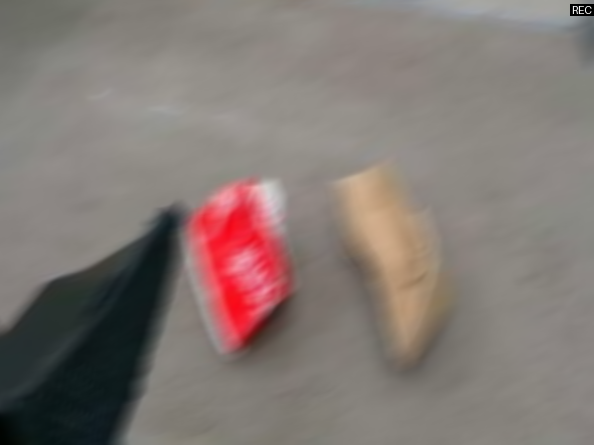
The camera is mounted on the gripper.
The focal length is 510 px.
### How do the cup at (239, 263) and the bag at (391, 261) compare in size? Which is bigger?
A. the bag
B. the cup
A

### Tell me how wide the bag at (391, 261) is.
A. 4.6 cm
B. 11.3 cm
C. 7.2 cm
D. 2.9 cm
C

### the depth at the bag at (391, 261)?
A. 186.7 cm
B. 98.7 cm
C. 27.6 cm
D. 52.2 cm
D

